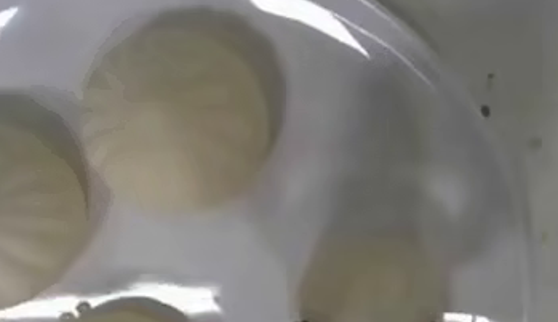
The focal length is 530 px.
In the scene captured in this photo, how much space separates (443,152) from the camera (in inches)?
9.53

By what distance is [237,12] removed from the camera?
0.246 meters

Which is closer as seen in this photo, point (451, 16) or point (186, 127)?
point (186, 127)

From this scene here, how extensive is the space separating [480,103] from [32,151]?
20.9 centimetres

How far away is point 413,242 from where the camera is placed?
0.809 feet

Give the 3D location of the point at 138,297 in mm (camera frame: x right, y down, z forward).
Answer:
(-66, 65, 252)

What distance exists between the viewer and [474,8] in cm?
25.9

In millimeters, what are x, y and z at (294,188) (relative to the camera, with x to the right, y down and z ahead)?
(8, 13, 253)

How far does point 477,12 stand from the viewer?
0.851 ft

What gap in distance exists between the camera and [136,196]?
0.801 ft

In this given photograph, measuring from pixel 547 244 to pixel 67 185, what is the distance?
0.765 ft

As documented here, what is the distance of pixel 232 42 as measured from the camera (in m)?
0.248

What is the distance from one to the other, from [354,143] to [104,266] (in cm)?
13.1

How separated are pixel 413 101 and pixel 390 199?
0.155ft

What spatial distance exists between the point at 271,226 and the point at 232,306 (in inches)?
1.69

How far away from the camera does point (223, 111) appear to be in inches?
9.34

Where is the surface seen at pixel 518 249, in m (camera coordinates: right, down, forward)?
(0.115, 0.042, 0.236)

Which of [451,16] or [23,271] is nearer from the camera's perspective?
[23,271]

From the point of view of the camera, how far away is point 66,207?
9.52 inches

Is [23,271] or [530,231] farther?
[530,231]

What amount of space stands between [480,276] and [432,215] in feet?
0.124
